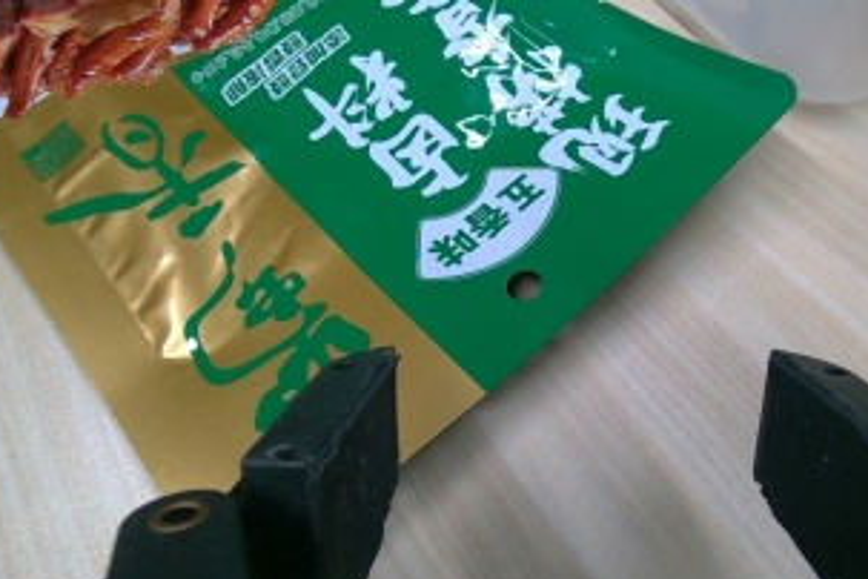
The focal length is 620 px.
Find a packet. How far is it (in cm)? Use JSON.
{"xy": [391, 179], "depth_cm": 14.9}
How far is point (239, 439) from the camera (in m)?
0.129
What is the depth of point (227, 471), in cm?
12.7
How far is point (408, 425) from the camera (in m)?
0.129
